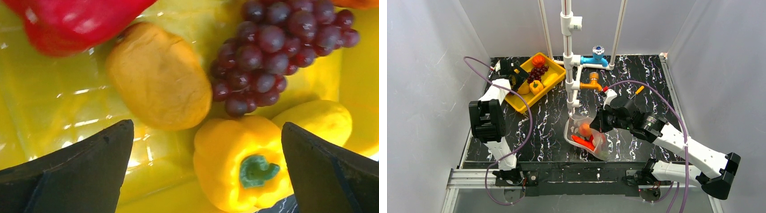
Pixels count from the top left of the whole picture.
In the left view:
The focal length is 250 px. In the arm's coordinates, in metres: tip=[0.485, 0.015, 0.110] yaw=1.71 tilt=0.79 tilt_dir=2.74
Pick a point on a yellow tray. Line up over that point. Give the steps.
Yellow tray: at (369, 72)
Spot straight below the gripper: (185, 113)
Offset right in the image ≈ 0.234 m
Offset up in the image ≈ 0.015 m
Image right, in the arm's axes = (cos(yaw), sin(yaw)) = (cos(1.71), sin(1.71)) = (-0.139, 0.990)
Image up, in the arm's axes = (-sin(yaw), cos(yaw)) = (-0.990, -0.139)
Move = offset right × image right + offset up × image up = 0.234 × (-0.139, 0.990) + 0.015 × (-0.990, -0.139) = (-0.047, 0.230) m
Goal = tip + move = (0.485, 0.015) + (-0.047, 0.230) = (0.438, 0.245) m
Distance to move = √((-0.047)² + 0.230²) = 0.235 m
Already lined up (within 0.02 m)? 0.235 ≥ 0.02, so no
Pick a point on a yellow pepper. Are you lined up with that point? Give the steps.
Yellow pepper: at (238, 162)
Spot straight below the gripper: (185, 113)
Offset right in the image ≈ 0.032 m
Offset up in the image ≈ -0.036 m
Image right, in the arm's axes = (cos(yaw), sin(yaw)) = (cos(1.71), sin(1.71)) = (-0.139, 0.990)
Image up, in the arm's axes = (-sin(yaw), cos(yaw)) = (-0.990, -0.139)
Move = offset right × image right + offset up × image up = 0.032 × (-0.139, 0.990) + (-0.036) × (-0.990, -0.139) = (0.031, 0.037) m
Goal = tip + move = (0.485, 0.015) + (0.031, 0.037) = (0.516, 0.052) m
Distance to move = √(0.031² + 0.037²) = 0.048 m
Lined up (within 0.02 m)? 0.048 ≥ 0.02, so no
